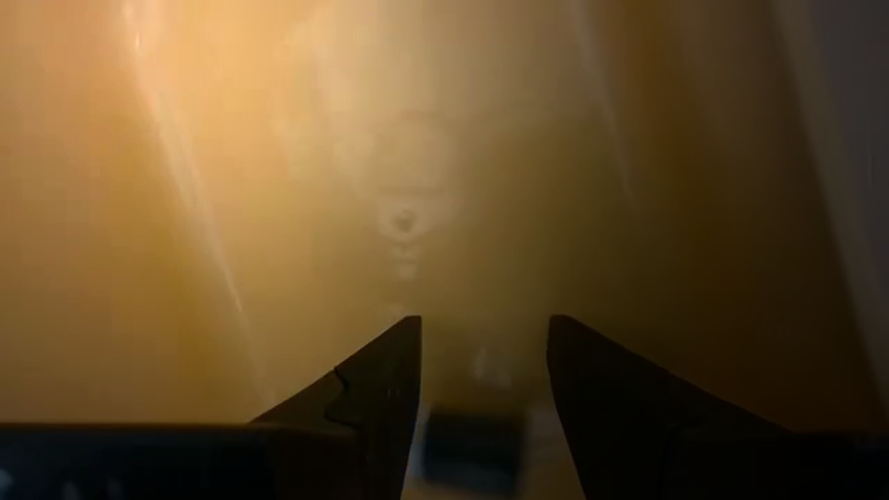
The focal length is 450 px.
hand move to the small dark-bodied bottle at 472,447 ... left 4 millimeters, then down 29 millimeters, then back 7 millimeters
